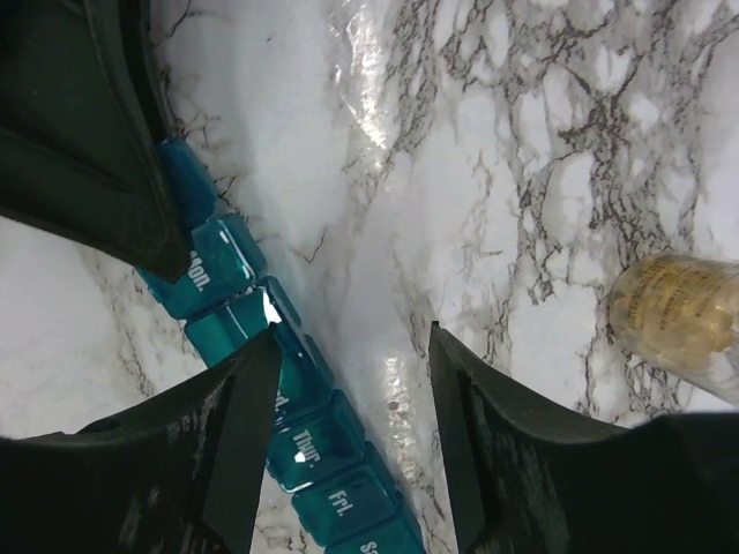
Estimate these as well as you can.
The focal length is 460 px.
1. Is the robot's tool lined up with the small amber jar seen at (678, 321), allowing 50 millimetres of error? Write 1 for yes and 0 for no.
0
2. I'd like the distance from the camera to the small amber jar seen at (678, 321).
164 millimetres.
